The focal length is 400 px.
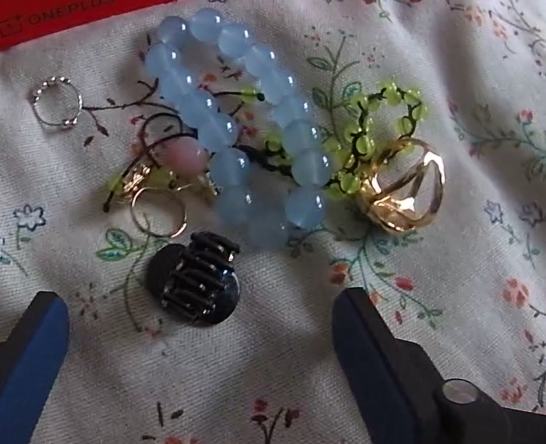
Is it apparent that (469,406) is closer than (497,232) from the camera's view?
Yes

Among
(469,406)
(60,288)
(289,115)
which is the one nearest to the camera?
(469,406)

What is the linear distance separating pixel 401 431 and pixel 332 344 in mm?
48

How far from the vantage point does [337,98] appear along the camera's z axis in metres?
0.155

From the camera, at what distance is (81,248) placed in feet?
0.404

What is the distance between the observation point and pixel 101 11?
0.143 m

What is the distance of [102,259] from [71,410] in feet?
0.139

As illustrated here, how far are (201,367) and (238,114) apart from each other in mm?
77

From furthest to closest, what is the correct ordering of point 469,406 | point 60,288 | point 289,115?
point 289,115 → point 60,288 → point 469,406

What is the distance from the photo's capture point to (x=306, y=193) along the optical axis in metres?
0.135

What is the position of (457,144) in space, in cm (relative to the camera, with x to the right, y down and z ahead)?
(6.8, -2.6, 16.1)

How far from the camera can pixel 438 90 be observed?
16.5cm

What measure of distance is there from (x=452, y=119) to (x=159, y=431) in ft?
0.462

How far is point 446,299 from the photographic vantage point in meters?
0.138

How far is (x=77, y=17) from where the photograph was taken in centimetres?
14.0

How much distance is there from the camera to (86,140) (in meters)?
0.133

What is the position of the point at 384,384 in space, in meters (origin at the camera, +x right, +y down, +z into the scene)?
(0.023, 0.033, 0.090)

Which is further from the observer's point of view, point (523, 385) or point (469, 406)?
point (523, 385)

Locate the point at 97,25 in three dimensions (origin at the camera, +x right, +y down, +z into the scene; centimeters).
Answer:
(-6.0, -6.7, 14.5)

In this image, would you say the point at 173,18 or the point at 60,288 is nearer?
the point at 60,288

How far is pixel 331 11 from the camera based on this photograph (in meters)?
0.166

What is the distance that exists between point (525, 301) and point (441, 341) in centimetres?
3.8

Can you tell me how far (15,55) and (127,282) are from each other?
3.45 inches
